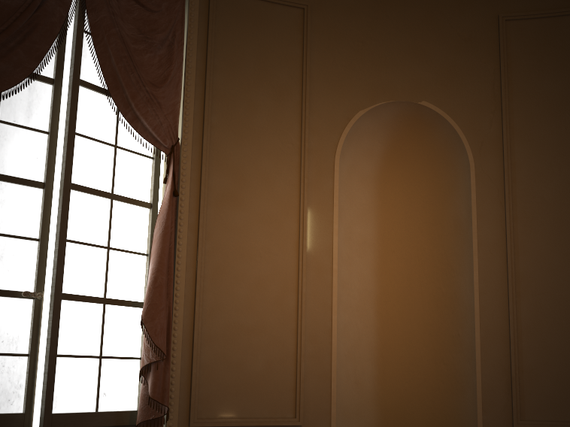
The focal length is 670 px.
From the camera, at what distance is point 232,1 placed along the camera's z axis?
4.50 metres

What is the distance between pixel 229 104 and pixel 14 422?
224cm

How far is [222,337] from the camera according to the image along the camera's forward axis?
3.98 metres

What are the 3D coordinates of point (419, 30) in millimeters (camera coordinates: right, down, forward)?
(951, -1285, 4742)

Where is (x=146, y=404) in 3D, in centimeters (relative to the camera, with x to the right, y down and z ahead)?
(-78, 108, 374)

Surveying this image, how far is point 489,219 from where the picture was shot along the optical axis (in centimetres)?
439

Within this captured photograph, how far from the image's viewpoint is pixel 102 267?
389cm

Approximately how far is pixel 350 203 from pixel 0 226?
229 centimetres

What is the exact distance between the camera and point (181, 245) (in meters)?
4.00

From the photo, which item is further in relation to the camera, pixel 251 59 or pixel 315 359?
pixel 251 59

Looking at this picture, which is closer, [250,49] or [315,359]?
[315,359]

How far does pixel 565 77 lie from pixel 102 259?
3.25 m

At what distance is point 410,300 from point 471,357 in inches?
25.0

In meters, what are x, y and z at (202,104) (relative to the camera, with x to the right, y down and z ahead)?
(-0.51, -0.68, 4.26)

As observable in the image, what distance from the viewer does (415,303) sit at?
4706 mm

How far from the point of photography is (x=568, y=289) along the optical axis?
4181 mm

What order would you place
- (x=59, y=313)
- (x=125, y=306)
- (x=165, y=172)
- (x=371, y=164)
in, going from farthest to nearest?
(x=371, y=164)
(x=165, y=172)
(x=125, y=306)
(x=59, y=313)

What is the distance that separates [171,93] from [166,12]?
20.2 inches

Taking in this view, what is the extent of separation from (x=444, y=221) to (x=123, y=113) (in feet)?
7.52

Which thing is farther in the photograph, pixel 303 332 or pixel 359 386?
pixel 359 386

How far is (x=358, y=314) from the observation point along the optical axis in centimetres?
463

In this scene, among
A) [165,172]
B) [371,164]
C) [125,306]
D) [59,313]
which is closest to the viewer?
[59,313]

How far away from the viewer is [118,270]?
3.97 m
